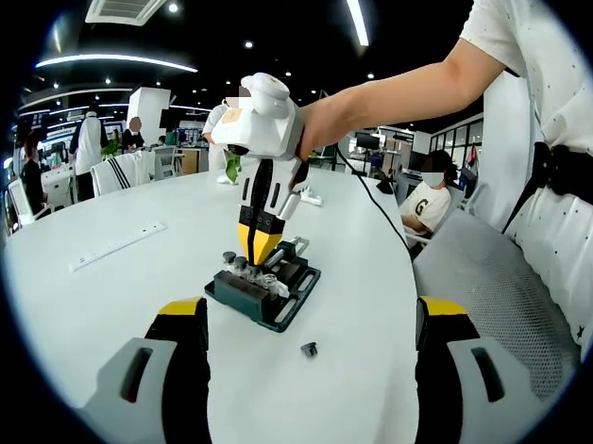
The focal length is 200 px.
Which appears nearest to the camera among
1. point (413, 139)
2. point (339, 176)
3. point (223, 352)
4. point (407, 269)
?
point (223, 352)

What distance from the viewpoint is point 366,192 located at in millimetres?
1085

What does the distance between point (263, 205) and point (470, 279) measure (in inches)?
12.94

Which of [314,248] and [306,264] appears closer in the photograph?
[306,264]

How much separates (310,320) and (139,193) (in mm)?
857

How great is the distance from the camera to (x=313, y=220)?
23.51 inches

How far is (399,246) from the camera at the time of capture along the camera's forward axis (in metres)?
0.476

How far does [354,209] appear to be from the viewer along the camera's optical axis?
2.443 feet

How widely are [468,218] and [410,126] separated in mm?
5933

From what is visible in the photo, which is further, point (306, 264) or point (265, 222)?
point (306, 264)

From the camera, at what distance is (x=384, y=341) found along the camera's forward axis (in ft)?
0.675

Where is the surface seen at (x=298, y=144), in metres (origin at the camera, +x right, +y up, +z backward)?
(0.002, 0.084, -0.206)

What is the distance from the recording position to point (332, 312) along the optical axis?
259mm

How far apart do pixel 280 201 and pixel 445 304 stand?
6.92 inches

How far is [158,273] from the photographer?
276mm

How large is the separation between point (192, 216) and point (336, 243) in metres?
0.406

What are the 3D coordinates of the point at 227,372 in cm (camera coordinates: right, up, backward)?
(-7.5, -15.7, -15.4)

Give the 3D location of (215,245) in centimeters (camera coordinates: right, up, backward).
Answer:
(-17.1, -5.1, -39.7)

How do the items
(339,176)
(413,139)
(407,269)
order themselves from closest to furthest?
1. (407,269)
2. (339,176)
3. (413,139)

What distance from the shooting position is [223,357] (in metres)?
0.171

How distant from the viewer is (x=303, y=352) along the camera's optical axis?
19.4 centimetres

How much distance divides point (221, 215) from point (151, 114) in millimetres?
5751
